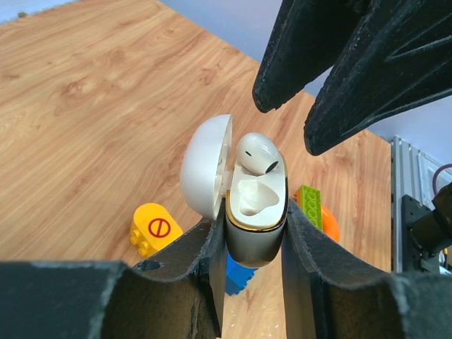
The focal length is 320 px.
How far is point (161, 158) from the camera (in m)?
0.442
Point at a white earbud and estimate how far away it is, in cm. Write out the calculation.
Position in the image: (259, 157)
Edges: (241, 138), (272, 169)
Span in the image = sqrt((272 - 241)**2 + (169 - 138)**2) = 44 px
Actual span ~ 1.8 cm
Distance = focal length * actual span / span in the image = 320 * 1.8 / 44 = 13.1 cm
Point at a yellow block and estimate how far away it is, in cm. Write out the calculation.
Position in the image: (156, 230)
Edges: (131, 242), (169, 214)
Span in the image = sqrt((169 - 131)**2 + (242 - 214)**2) = 47 px
Actual span ~ 5.0 cm
Distance = focal length * actual span / span in the image = 320 * 5.0 / 47 = 34.0 cm
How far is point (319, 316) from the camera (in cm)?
6.2
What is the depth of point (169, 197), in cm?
40.9
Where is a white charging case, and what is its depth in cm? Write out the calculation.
Position in the image: (255, 193)
Edges: (195, 132), (282, 237)
Span in the image = sqrt((282 - 195)**2 + (237 - 132)**2) = 136 px
Actual span ~ 5.0 cm
Distance = focal length * actual span / span in the image = 320 * 5.0 / 136 = 11.8 cm
